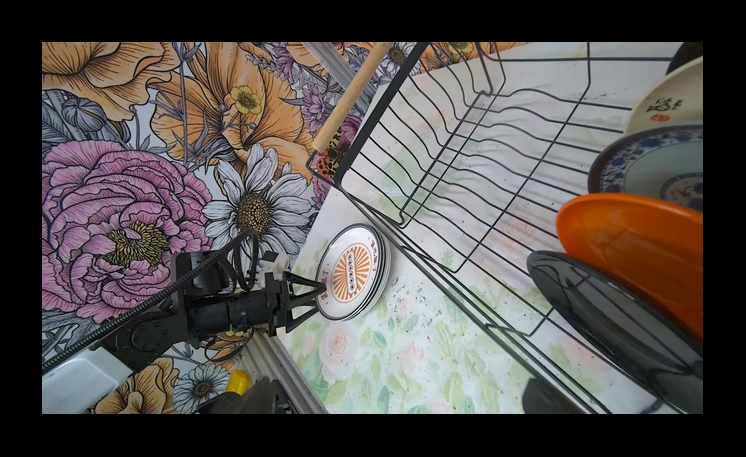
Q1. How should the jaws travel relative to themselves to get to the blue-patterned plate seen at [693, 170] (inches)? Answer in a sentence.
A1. It's 8.5 inches right, 2.0 inches up and 5.0 inches forward.

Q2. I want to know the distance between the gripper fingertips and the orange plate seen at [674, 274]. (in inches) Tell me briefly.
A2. My estimate: 9.2 inches.

